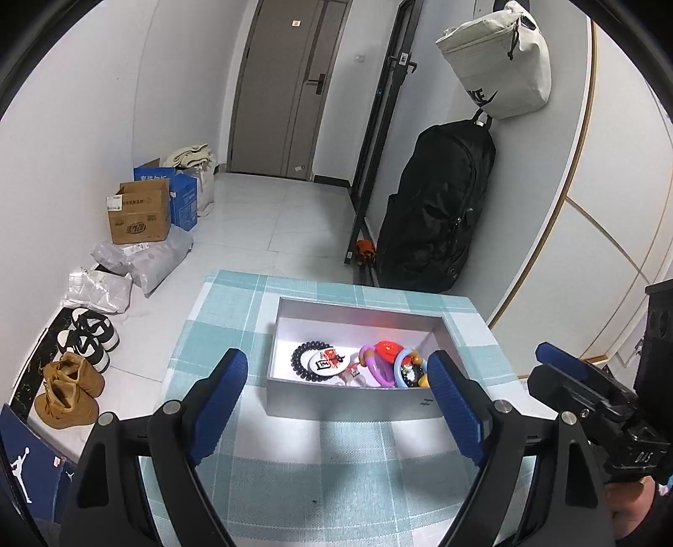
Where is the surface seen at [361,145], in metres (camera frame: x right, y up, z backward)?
(0.248, 1.338, -2.185)

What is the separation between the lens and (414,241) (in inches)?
21.80

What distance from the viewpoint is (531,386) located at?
9.5cm

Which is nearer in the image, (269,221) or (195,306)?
(195,306)

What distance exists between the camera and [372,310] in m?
0.264

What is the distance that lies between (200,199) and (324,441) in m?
1.487

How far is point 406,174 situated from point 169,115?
55.28 inches

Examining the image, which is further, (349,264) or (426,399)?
(349,264)

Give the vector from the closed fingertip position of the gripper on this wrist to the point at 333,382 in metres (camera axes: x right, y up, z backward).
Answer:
(-0.002, -0.062, -0.122)

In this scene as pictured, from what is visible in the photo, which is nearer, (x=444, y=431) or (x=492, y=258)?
(x=444, y=431)

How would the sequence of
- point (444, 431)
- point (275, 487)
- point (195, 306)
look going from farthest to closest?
1. point (195, 306)
2. point (444, 431)
3. point (275, 487)

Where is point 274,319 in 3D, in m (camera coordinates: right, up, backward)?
(-0.075, -0.040, -0.308)

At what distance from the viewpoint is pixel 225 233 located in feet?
4.241

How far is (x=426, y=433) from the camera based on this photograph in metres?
0.218

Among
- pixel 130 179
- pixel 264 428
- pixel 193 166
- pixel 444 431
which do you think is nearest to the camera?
pixel 264 428

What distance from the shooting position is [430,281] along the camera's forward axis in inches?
22.19

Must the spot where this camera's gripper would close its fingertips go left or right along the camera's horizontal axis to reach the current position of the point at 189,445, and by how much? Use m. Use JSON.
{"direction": "left", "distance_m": 0.044}

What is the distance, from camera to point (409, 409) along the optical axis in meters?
0.210

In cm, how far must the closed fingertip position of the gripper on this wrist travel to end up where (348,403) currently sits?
8.8

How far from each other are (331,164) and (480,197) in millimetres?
2117

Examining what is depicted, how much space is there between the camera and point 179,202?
3.379 feet

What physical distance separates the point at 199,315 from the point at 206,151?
1259 millimetres

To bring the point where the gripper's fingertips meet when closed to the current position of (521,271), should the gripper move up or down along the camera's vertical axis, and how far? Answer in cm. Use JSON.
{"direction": "up", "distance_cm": 6.5}

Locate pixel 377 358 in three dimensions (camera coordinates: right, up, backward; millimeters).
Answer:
(44, -76, -266)

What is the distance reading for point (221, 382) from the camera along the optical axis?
0.085m

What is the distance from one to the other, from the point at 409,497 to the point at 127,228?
1167 mm

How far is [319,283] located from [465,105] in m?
0.701
